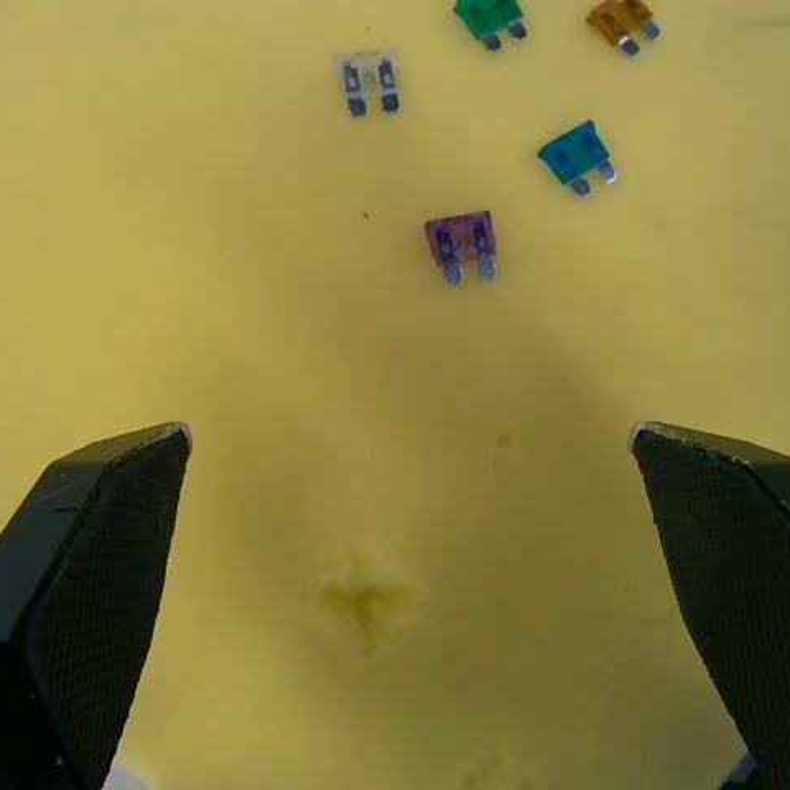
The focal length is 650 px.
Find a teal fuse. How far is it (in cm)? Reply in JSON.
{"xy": [578, 152], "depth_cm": 18.4}
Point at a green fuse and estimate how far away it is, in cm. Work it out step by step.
Location: (484, 25)
Edges: (468, 25), (524, 25)
Span in the image = 524 − 468 = 56 px
Actual span ≈ 1.8 cm
Distance = focal length × actual span ÷ span in the image = 650 × 1.8 ÷ 56 = 20.9 cm
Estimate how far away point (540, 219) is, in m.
0.180
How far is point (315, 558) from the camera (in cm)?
14.1
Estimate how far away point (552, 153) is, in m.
0.182
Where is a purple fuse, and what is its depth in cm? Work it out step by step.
Location: (461, 239)
Edges: (432, 254), (494, 244)
Span in the image = √((494 − 432)² + (254 − 244)²) = 63 px
Actual span ≈ 1.7 cm
Distance = focal length × actual span ÷ span in the image = 650 × 1.7 ÷ 63 = 17.5 cm
